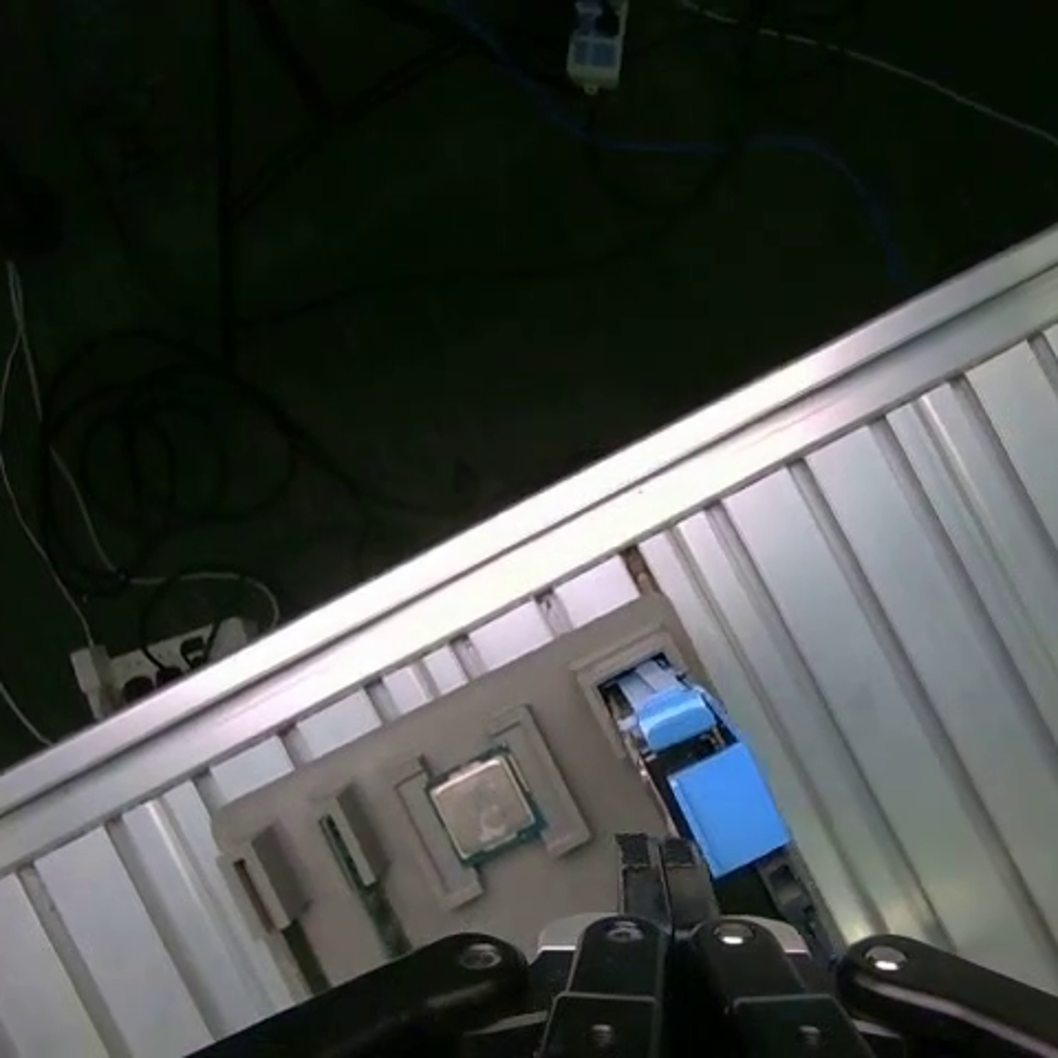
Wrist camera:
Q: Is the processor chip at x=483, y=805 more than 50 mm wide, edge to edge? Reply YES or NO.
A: NO
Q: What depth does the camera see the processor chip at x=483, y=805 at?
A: ~34.1 cm
